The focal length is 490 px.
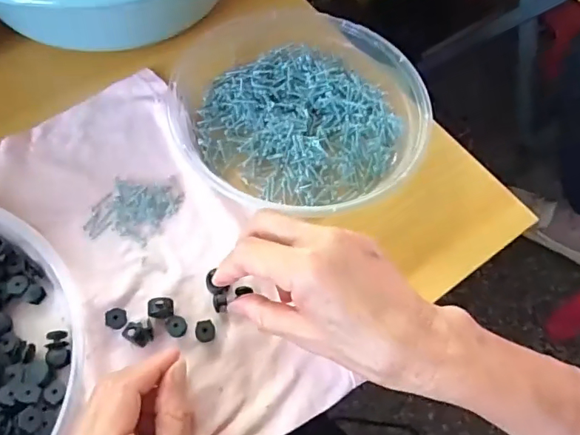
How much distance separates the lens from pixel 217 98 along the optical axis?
1.350ft

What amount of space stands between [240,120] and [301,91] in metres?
0.059

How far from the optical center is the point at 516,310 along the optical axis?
3.080ft

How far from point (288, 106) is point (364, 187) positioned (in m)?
0.094

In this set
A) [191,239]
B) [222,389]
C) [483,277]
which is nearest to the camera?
[222,389]

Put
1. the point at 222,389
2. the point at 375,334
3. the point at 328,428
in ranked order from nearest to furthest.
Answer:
the point at 375,334, the point at 222,389, the point at 328,428

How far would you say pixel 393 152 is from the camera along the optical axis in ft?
1.318

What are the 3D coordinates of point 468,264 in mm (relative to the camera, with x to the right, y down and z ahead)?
(138, 36, 382)

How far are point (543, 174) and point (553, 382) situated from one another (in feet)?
2.811

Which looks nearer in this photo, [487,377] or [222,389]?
[487,377]

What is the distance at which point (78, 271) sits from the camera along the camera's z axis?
0.343 metres

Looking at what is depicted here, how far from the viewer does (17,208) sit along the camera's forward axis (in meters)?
0.356

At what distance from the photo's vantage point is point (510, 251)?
0.960 metres

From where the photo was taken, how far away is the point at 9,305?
0.325 meters

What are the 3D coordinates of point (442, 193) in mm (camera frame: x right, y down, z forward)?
(124, -20, 403)

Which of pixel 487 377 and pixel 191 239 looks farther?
pixel 191 239

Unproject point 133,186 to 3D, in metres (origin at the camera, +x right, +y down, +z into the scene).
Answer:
(-0.121, -0.024, 0.374)

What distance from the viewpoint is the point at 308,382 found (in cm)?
32.3

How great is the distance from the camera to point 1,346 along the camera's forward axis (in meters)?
0.309

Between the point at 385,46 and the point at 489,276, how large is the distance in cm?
66.4

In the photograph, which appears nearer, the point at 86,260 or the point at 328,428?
the point at 86,260

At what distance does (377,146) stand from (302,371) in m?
0.189

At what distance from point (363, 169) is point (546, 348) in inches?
27.66
